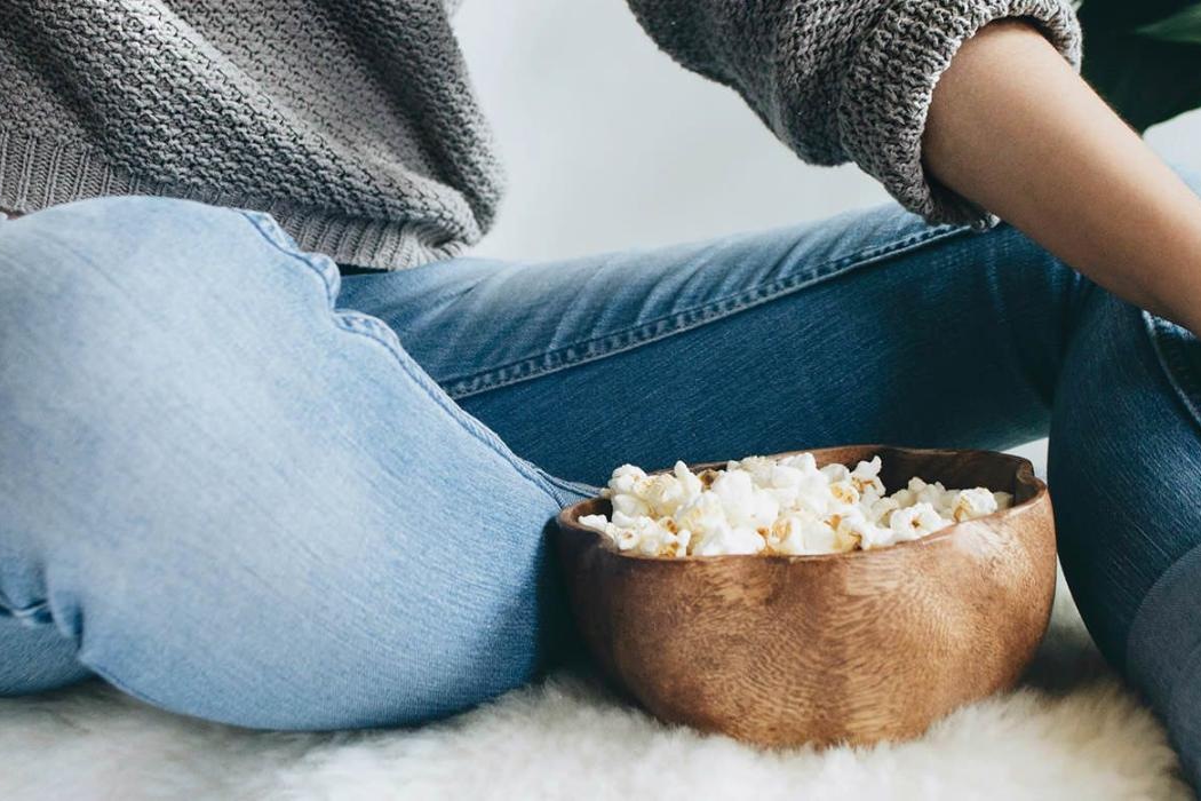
From where the picture was taken, the spot at pixel (941, 679) is about 66.7 centimeters away.
Straight-line distance, the wooden bowl at (824, 615) to the spot at pixel (941, 679): 6.4 centimeters.
The depth at the wooden bowl at (824, 615) is 63.6 centimeters.
The camera sees the spot at pixel (468, 545) at a depth of 69.7 centimeters.
The direct distance between the spot at pixel (260, 597) and the spot at pixel (360, 475) works out to 5.8 centimeters.
Along the camera's viewing axis, the spot at pixel (260, 597) is 63.6 centimeters out.
